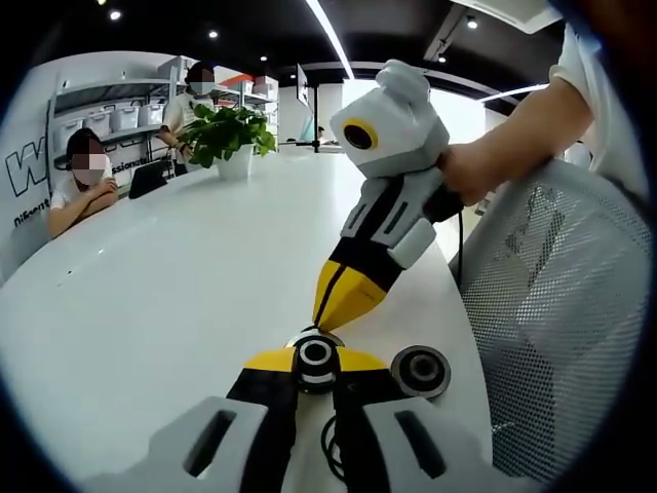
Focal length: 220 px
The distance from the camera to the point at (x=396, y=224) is 132 mm.
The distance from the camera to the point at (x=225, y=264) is 243 mm.
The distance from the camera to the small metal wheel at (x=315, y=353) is 126 mm.
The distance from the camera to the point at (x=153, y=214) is 425 mm.
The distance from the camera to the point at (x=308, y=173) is 803 mm.
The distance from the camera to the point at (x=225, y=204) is 451 mm.
